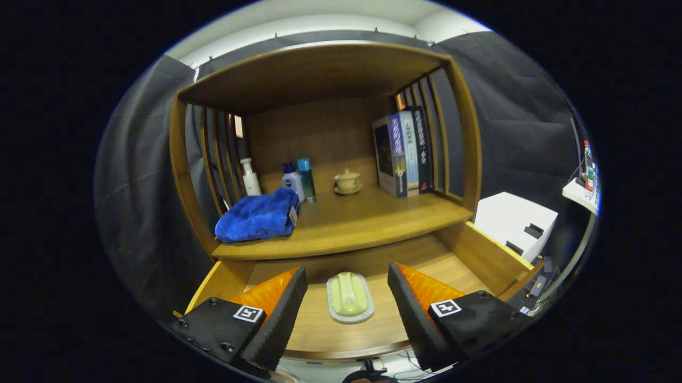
Range to point (x=486, y=167) in inches? Roughly is fine. Write numbers in words.
Answer:
thirty-seven inches
Tell me the distance between point (x=394, y=206) and point (x=270, y=82). Answer in inches. Roughly is fine. Write numbers in words.
Answer:
nineteen inches
Where along the depth axis is the green brush, counting from the camera in inches? Roughly is fine. Write numbers in words. Don't guess: give 'n/a' if it isn't shown.
Answer:
ten inches
